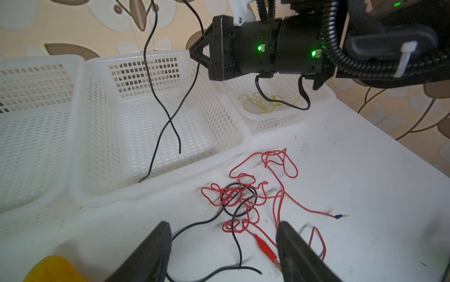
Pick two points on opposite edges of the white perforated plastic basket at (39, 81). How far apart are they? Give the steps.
Physical size ≈ 31.4 cm
Edges: (42, 56), (42, 220)
Size in the image = 220 - 56 = 164 px
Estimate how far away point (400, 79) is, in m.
0.12
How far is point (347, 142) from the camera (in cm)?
44.2
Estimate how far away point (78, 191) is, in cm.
18.7
